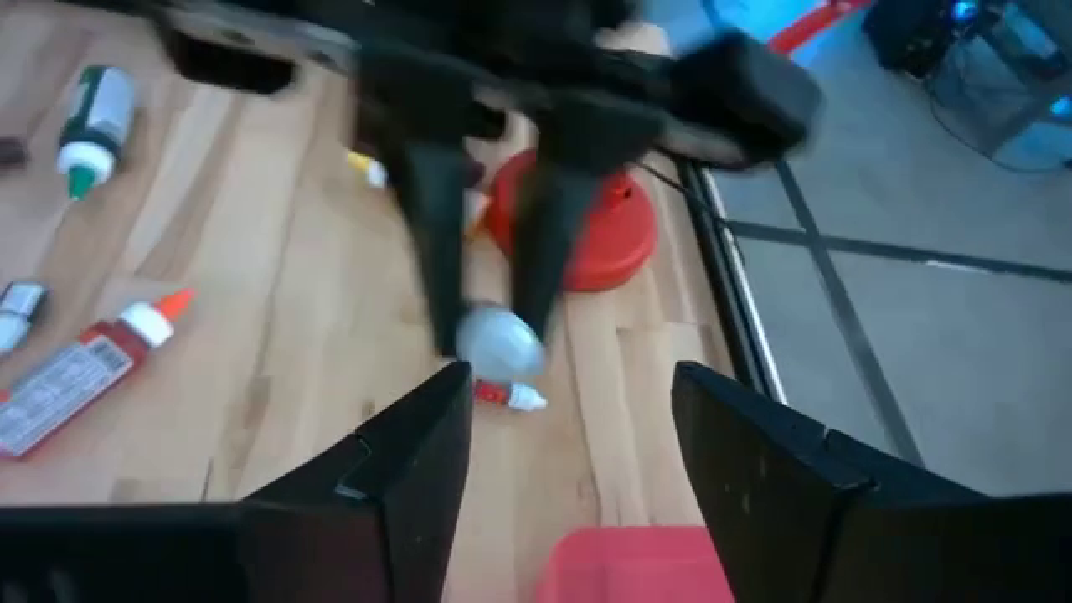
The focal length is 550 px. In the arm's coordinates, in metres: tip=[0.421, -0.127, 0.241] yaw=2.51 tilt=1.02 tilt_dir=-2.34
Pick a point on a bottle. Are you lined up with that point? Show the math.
Bottle: at (94, 362)
Spot straight below the gripper: (456, 593)
Error right in the image: about -0.209 m
Error up in the image: about 0.096 m
Image right, in the arm's axes = (cos(yaw), sin(yaw)) = (cos(2.51), sin(2.51)) = (-0.807, 0.590)
Image up, in the arm's axes = (-sin(yaw), cos(yaw)) = (-0.590, -0.807)
Move = error right * image right + error up * image up = -0.209 * (-0.807, 0.590) + 0.096 * (-0.590, -0.807) = (0.112, -0.201) m
Target = tip + move = (0.421, -0.127) + (0.112, -0.201) = (0.533, -0.328) m
Distance to move = sqrt(0.112^2 + (-0.201)^2) = 0.230 m
Lined up (within 0.02 m)? 0.230 >= 0.02, so no
